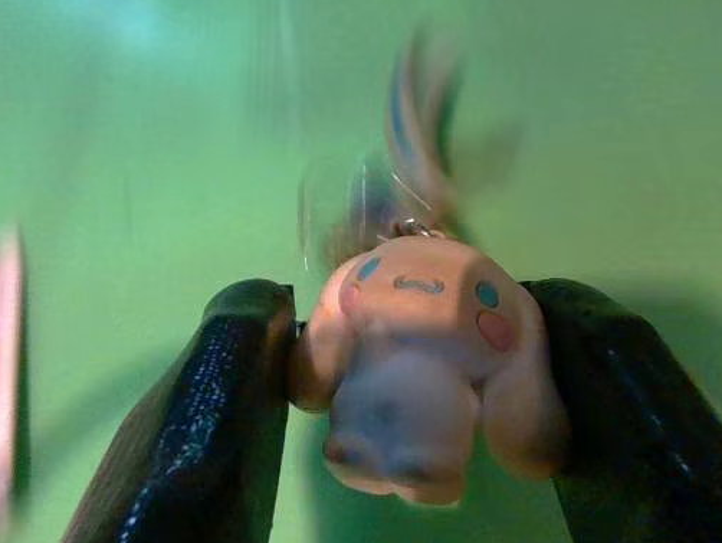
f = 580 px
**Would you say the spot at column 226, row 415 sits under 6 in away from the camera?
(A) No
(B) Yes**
(B) Yes

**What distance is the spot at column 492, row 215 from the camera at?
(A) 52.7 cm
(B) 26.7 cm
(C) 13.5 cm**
(C) 13.5 cm

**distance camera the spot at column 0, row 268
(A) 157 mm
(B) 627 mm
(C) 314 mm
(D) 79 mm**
(A) 157 mm

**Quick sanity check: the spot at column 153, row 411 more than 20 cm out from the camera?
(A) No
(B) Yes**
(A) No

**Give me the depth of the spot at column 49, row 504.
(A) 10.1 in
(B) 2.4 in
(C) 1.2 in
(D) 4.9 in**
(D) 4.9 in

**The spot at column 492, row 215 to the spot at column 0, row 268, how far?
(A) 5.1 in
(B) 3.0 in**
(A) 5.1 in

